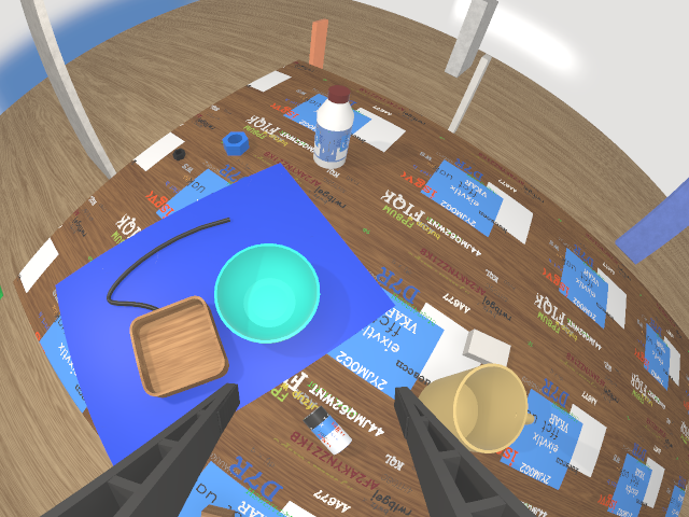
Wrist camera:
How far laterally do the gripper fingers have to travel to be aligned with the nut at (236,148), in meters? A rough figure will do.
My estimate is 0.15 metres left.

Which of the bowl at (267,293) and the block at (486,349) has the smaller distance to the fingertips?
I'd say the bowl.

In a straight line, how far is the point at (110,262) from the fingertips, in meters? A rough figure will do.
That's about 0.39 metres.

How far is the mug at (480,406) laterally from where the fingertips are, in meters? A rough figure will do.
It comes to 0.18 metres right.

lateral offset of the tray at (178,348) from the gripper fingers, in meters? A rough figure will do.
It comes to 0.18 metres left.

